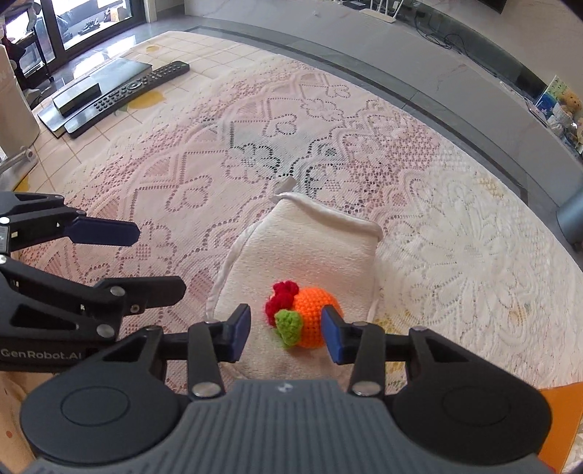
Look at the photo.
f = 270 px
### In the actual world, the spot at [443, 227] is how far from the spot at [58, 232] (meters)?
0.353 meters.

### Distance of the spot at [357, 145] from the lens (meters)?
0.311 meters.

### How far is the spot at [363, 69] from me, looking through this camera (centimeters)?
124.1 centimeters.

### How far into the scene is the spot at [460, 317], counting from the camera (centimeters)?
22.6 centimeters.

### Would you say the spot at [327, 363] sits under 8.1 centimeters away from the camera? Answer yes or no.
No.

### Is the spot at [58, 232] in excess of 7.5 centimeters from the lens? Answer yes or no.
Yes.

